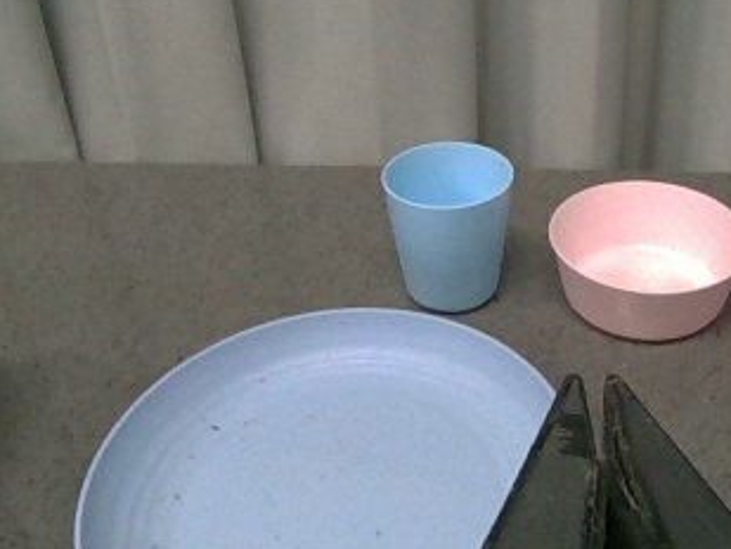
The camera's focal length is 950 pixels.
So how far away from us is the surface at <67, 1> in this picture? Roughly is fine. 28 in
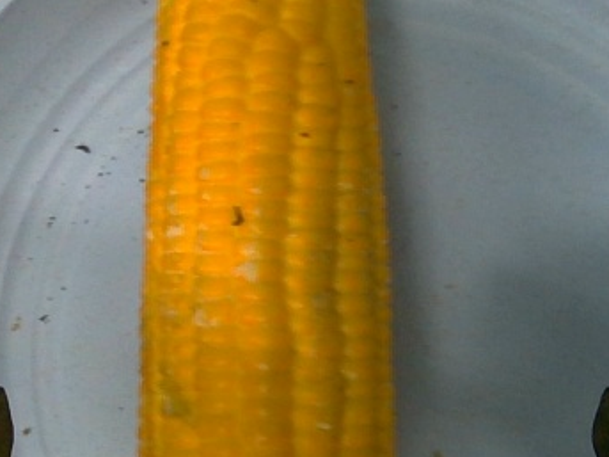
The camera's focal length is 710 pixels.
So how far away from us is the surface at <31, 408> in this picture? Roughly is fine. 7 in
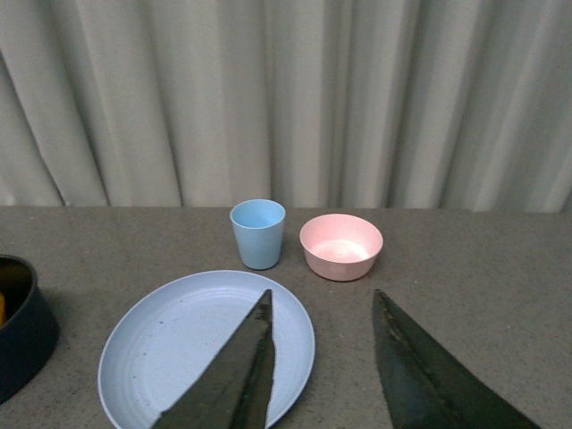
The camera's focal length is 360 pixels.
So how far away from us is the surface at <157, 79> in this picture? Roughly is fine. 23 in
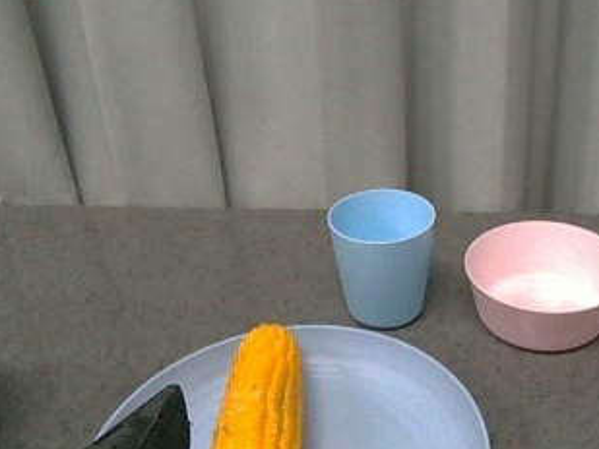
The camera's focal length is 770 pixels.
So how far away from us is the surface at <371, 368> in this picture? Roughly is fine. 20 in
